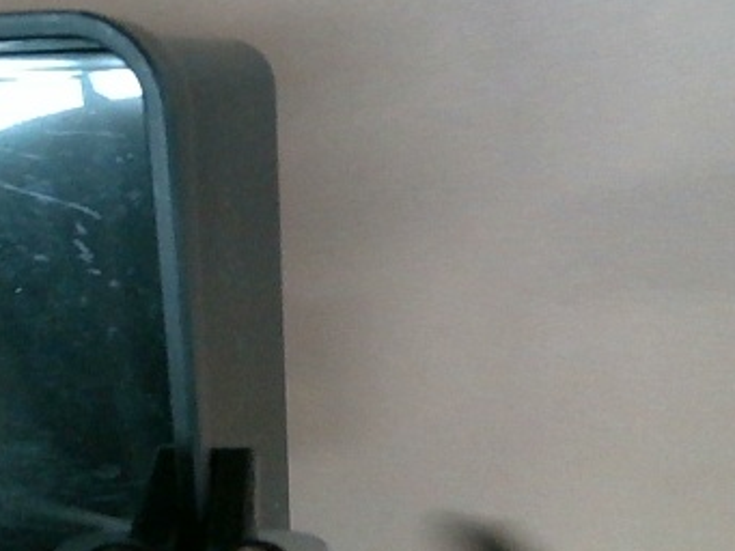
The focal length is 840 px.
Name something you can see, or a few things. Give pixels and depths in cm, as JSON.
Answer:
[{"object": "thin wall", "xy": [223, 229], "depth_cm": 14.9}]

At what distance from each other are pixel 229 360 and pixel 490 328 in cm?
14.2

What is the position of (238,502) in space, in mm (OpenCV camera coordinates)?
(-22, 37, 140)

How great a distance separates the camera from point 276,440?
0.730 ft

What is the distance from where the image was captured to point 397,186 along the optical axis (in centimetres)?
26.5

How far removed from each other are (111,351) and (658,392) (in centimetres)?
17.8

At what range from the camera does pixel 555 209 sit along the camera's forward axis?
26.8 centimetres

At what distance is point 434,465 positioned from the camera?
30.0 cm

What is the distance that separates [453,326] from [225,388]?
0.138 meters

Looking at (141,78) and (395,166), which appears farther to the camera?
(395,166)

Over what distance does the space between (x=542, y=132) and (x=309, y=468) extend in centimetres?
13.9

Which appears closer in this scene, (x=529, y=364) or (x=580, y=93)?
(x=580, y=93)

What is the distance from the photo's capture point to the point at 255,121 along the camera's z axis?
0.201 metres

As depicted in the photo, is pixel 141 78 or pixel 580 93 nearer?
pixel 141 78

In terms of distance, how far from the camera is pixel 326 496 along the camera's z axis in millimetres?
303

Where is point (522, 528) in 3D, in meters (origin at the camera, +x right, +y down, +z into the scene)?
(0.053, 0.087, 0.309)

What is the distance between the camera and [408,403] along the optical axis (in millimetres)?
292

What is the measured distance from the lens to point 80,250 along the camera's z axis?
21.3cm
